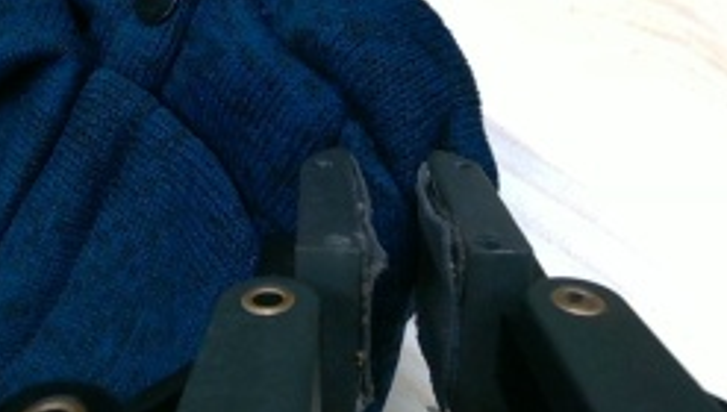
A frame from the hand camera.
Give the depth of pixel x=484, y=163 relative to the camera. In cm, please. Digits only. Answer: 12.0
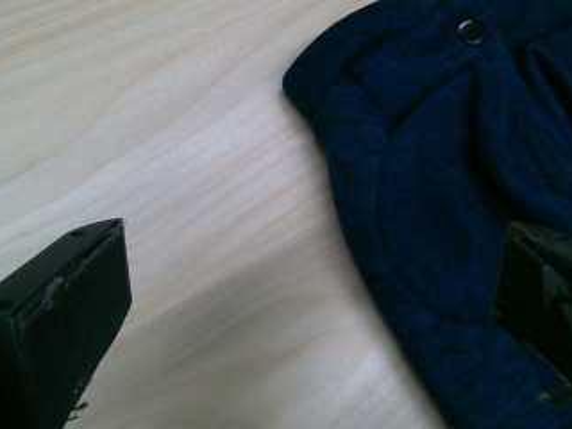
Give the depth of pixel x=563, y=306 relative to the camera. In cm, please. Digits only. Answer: 7.3
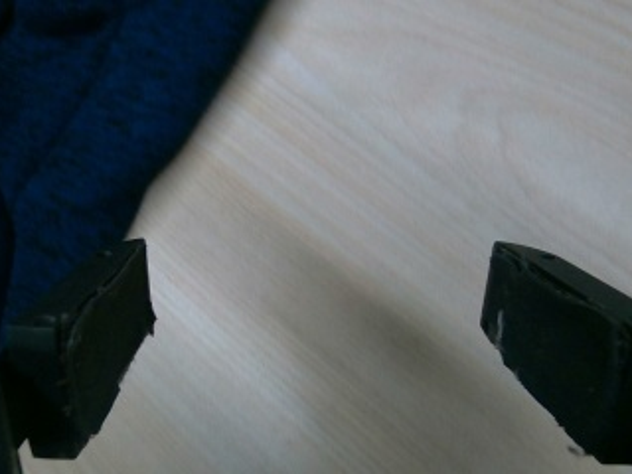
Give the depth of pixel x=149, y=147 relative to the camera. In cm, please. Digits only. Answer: 15.8
